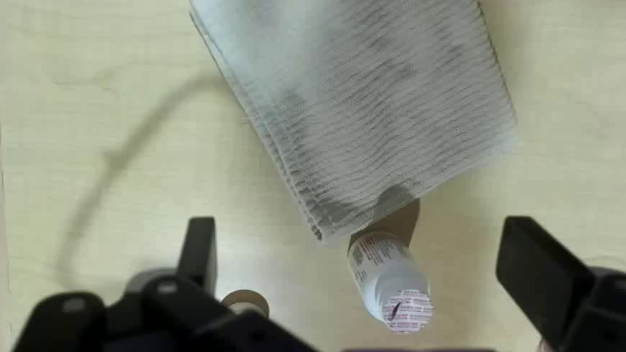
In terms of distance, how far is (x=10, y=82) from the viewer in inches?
14.67

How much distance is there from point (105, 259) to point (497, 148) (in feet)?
1.077

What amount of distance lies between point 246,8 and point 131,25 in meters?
0.085

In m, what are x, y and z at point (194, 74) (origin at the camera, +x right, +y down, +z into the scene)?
(-0.089, -0.077, 0.390)

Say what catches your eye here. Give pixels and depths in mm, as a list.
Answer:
- white bottle (385, 274): 386 mm
- towel (352, 72): 391 mm

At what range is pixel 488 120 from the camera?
422mm

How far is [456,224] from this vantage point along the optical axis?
1.503 ft

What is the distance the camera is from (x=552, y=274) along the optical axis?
0.138 m

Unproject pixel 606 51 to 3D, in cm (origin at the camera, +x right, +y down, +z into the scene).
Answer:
(22.3, -9.5, 43.0)

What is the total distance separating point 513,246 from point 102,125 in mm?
325

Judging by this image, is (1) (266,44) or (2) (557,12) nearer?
(1) (266,44)

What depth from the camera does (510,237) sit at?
161 mm

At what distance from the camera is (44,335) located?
0.093 meters

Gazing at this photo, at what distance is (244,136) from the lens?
41.0 cm

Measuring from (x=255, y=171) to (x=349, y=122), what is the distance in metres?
0.084

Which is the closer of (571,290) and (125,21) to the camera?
(571,290)

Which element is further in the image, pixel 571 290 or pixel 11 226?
pixel 11 226

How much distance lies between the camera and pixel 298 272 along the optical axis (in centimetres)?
45.3
